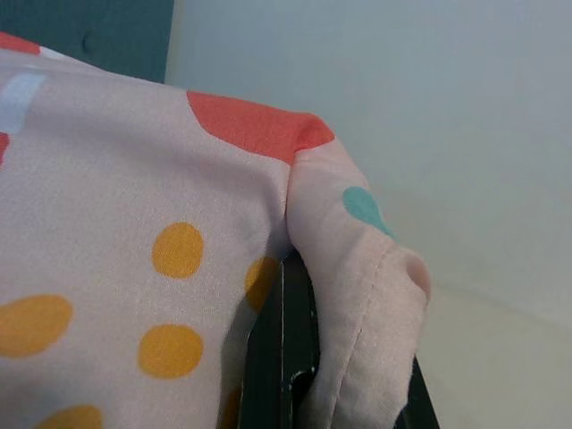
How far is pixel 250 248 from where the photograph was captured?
9.3 cm

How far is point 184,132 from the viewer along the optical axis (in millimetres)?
96

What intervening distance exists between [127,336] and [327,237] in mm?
46

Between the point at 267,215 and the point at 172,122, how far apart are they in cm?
3.5

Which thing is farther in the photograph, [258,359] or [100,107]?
[100,107]

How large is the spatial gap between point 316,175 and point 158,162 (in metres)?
0.042

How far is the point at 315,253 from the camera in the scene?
0.268ft

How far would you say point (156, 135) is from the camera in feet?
0.308

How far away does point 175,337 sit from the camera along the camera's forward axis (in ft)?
0.251

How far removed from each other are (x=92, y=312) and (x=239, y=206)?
0.136 feet

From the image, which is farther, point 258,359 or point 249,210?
point 249,210

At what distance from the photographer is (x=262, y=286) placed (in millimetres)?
94

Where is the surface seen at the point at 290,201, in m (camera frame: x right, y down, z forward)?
(0.001, -0.002, 0.099)

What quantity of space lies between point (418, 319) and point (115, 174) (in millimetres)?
76

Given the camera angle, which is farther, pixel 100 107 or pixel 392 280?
pixel 100 107

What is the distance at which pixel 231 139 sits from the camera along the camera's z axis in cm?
10.0

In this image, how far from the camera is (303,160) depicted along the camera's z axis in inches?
4.28

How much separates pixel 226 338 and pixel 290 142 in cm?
5.8

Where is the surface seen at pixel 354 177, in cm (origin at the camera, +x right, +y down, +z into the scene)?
(2.0, -0.9, 10.5)

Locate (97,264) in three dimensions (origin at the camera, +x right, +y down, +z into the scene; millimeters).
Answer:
(-41, 12, 79)

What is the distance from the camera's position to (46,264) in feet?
0.246
